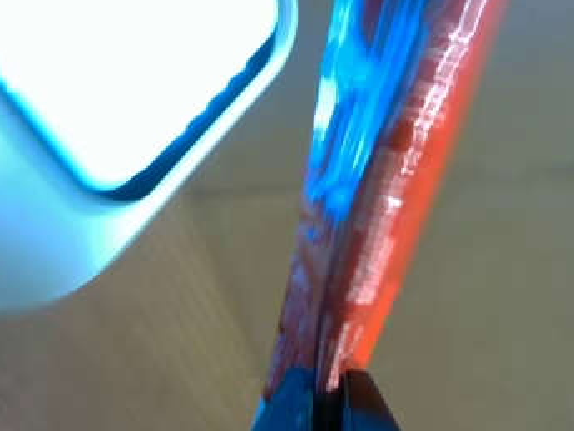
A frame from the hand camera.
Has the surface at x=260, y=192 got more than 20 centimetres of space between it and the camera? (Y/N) Y
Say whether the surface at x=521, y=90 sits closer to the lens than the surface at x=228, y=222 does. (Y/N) Y
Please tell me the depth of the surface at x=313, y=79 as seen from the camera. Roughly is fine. ~22 centimetres
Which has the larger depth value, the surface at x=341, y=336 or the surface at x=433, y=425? The surface at x=433, y=425
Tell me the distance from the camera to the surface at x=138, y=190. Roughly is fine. ~13 centimetres
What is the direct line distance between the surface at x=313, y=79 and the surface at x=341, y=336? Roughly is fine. ~15 centimetres
